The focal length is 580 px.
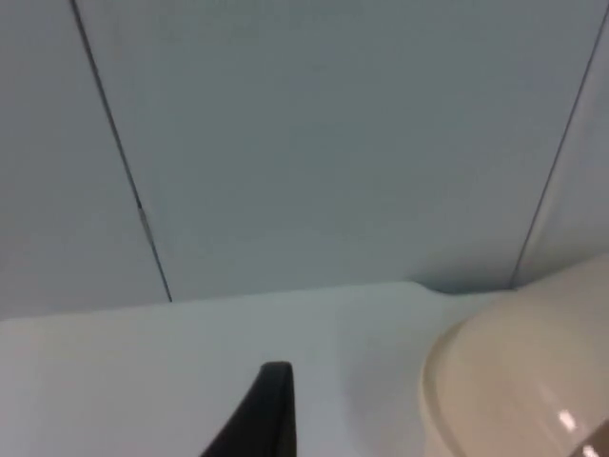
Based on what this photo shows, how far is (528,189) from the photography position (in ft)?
1.912

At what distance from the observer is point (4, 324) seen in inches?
25.27

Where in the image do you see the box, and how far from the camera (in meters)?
(533, 382), 0.337 meters

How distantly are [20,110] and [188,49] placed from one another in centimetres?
14.4

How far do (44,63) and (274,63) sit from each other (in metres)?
0.168

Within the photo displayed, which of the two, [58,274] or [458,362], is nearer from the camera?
[458,362]

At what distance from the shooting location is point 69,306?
643 mm

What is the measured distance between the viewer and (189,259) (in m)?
0.607

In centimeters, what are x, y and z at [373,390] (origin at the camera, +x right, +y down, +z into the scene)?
(6.4, 14.9, 57.4)

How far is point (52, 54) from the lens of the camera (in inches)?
16.79

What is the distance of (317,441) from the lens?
0.540 m

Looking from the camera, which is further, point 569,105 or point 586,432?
point 569,105

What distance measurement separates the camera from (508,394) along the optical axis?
353mm

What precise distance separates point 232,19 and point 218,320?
1.089ft

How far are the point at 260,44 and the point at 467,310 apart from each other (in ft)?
1.208

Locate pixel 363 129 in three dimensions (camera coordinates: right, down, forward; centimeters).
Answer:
(4.8, -9.5, 50.6)

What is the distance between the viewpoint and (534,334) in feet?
1.146

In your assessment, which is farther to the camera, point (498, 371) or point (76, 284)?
point (76, 284)
